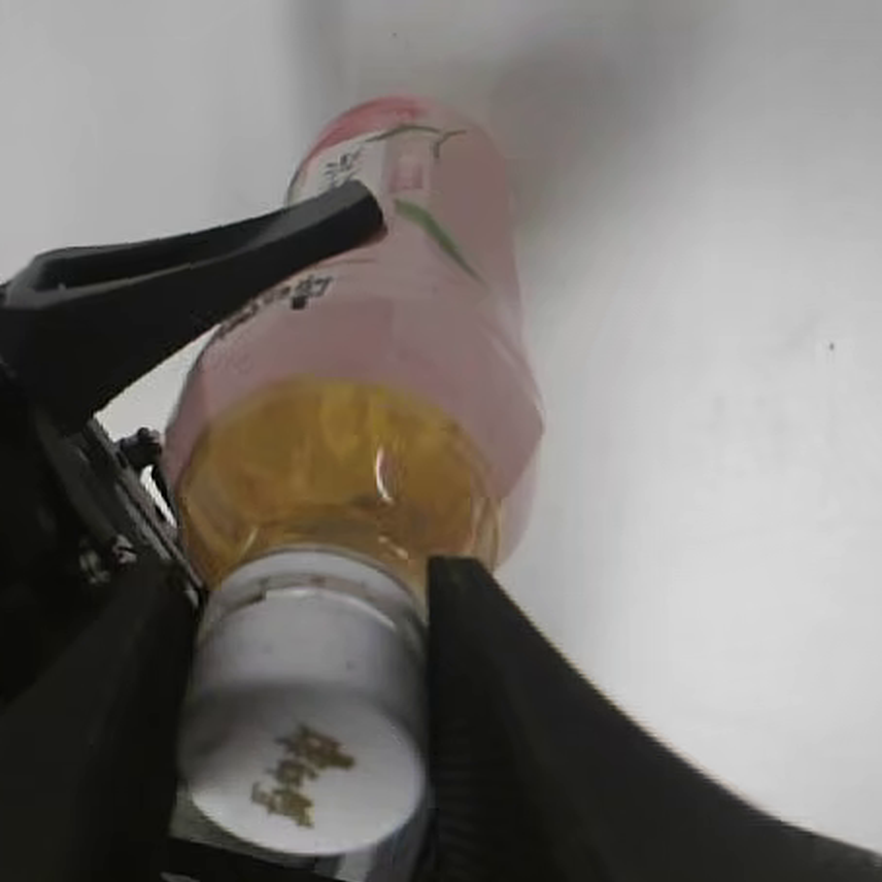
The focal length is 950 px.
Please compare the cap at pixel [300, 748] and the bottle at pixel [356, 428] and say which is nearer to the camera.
the cap
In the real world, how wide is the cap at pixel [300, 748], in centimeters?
approx. 2.6 cm
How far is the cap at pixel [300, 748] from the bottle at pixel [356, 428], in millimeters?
approx. 45 mm
